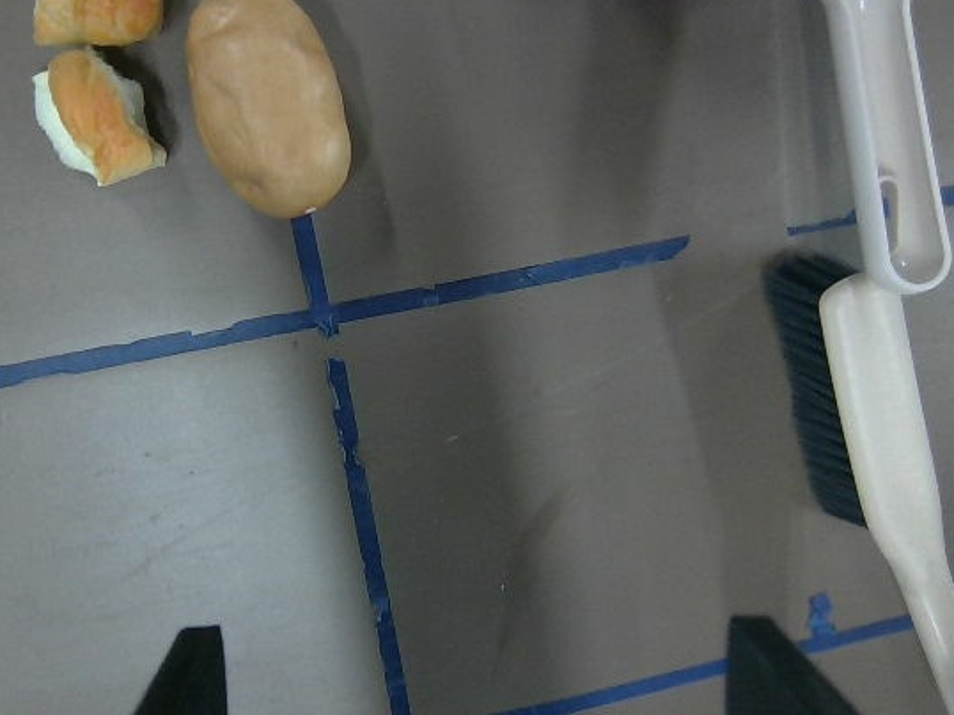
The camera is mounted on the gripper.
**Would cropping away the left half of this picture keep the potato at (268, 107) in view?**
no

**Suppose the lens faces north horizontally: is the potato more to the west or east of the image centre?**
west

